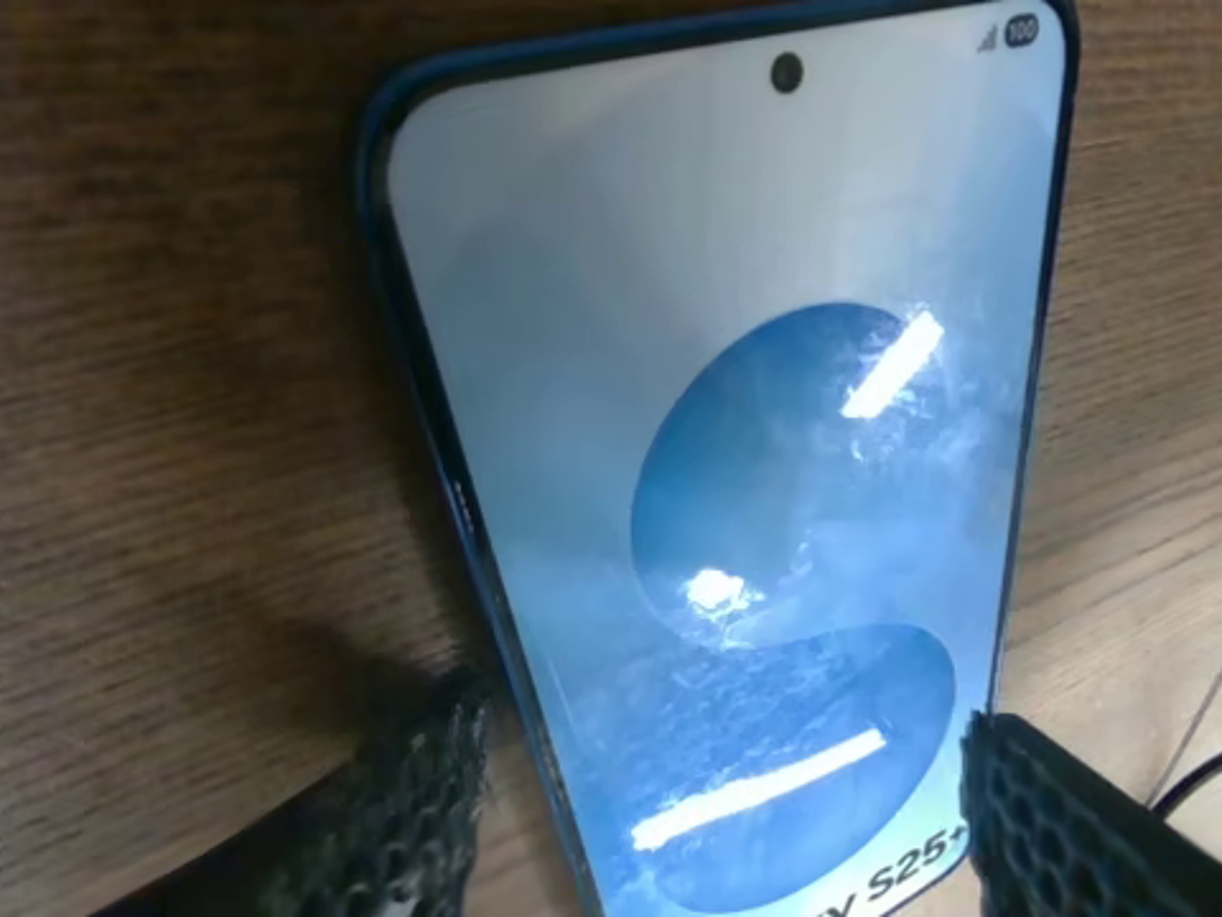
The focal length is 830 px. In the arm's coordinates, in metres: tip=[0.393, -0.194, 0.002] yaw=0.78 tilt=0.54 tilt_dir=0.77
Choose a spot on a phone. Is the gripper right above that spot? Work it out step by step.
Phone: pixel (709, 215)
Going straight down, the gripper lands at: (692, 707)
Error right in the picture ≈ 0.002 m
Error up in the picture ≈ 0.059 m
Picture right, in the arm's axes = (cos(yaw), sin(yaw)) = (cos(0.78), sin(0.78)) = (0.711, 0.703)
Picture up, in the arm's axes = (-sin(yaw), cos(yaw)) = (-0.703, 0.711)
Move = error right * picture right + error up * picture up = 0.002 * (0.711, 0.703) + 0.059 * (-0.703, 0.711) = (-0.040, 0.043) m
Goal = tip + move = (0.393, -0.194) + (-0.040, 0.043) = (0.353, -0.151) m
Distance to move = sqrt((-0.040)^2 + 0.043^2) = 0.059 m
Lined up (within 0.02 m)? 0.059 >= 0.02, so no
